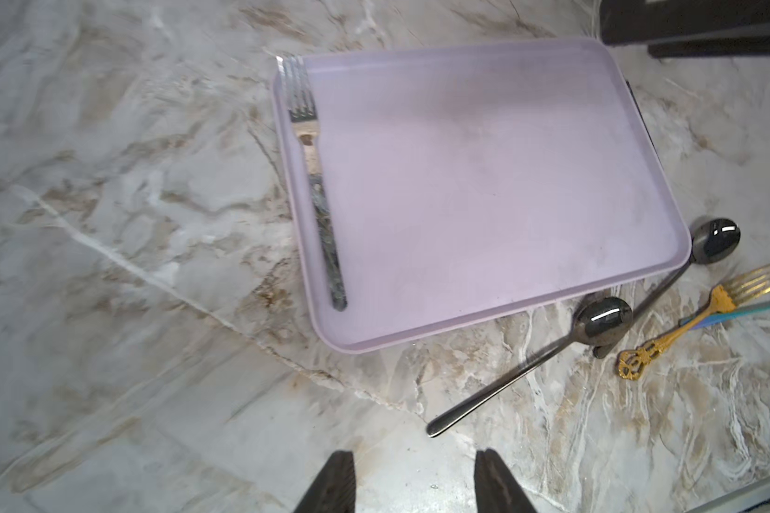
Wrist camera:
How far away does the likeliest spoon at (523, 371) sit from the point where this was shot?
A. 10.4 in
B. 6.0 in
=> A
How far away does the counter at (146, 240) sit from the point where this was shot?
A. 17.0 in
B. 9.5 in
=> B
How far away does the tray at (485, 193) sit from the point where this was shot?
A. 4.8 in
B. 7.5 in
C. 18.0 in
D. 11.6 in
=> D
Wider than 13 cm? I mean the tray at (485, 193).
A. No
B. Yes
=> B
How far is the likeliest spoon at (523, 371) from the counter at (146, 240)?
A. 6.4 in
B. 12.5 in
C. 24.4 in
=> B
